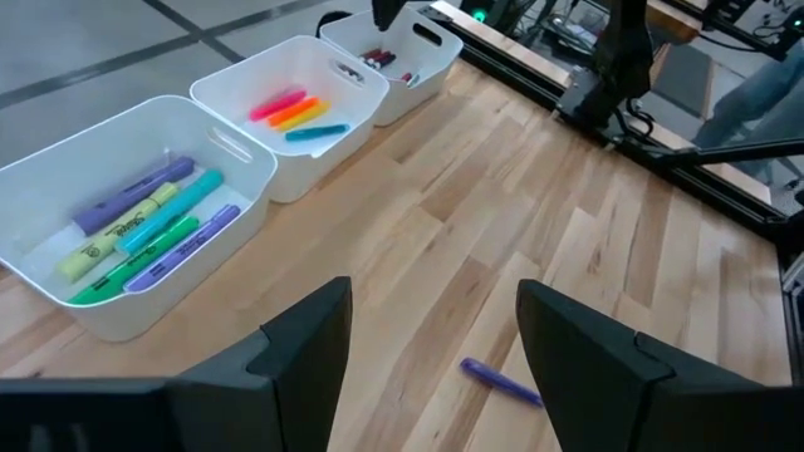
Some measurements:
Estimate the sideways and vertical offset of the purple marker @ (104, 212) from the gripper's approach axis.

27.7 centimeters to the left, then 5.3 centimeters down

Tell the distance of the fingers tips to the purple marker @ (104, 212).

37.2 centimeters

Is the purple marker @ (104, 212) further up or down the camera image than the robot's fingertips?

up

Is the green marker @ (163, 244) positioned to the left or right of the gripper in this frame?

left

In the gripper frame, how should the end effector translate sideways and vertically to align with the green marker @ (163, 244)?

22.2 centimeters to the left, then 7.8 centimeters down

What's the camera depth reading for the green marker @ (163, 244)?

35.5 centimeters

